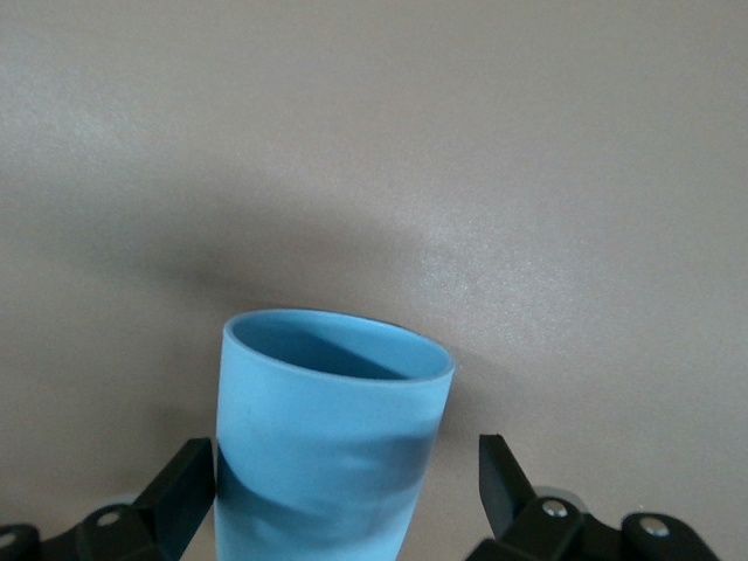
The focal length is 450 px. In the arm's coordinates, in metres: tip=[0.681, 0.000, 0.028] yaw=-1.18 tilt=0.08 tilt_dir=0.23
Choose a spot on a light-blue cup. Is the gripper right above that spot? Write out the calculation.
Light-blue cup: pixel (333, 397)
Spot straight below the gripper: (347, 446)
Offset right in the image ≈ -0.002 m
Offset up in the image ≈ 0.029 m
Image right, in the arm's axes = (cos(yaw), sin(yaw)) = (cos(-1.18), sin(-1.18)) = (0.381, -0.925)
Image up, in the arm's axes = (-sin(yaw), cos(yaw)) = (0.925, 0.381)
Move = offset right · image right + offset up · image up = -0.002 · (0.381, -0.925) + 0.029 · (0.925, 0.381) = (0.026, 0.013) m
Target = tip + move = (0.681, 0.000) + (0.026, 0.013) = (0.707, 0.013) m
Distance to move = √(0.026² + 0.013²) = 0.029 m
Lined up (within 0.02 m)? 0.029 ≥ 0.02, so no
